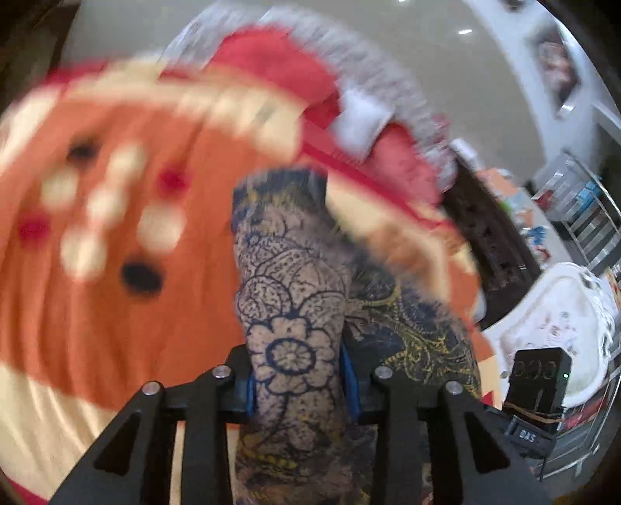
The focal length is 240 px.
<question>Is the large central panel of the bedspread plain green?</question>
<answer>No, the large central panel is orange with spots of other colours.</answer>
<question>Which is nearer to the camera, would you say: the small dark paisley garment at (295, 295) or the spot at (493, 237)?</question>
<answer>the small dark paisley garment</answer>
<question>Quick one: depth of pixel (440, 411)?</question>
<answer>2.4 inches</answer>
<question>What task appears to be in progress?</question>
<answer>Handling or folding a patterned cloth</answer>
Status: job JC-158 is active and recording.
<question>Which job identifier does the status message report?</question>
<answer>JC-158</answer>
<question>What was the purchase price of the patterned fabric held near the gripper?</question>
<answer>The price of the fabric cannot be determined from the photo.</answer>
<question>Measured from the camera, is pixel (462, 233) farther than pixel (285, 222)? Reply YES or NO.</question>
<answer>YES</answer>
